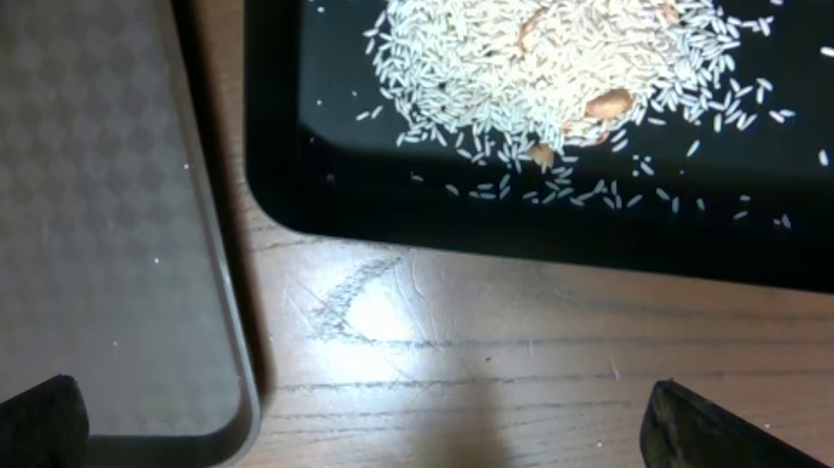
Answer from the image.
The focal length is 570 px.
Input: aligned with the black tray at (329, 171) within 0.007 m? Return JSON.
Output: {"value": false}
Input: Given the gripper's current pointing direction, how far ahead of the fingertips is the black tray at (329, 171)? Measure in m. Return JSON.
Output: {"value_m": 0.164}
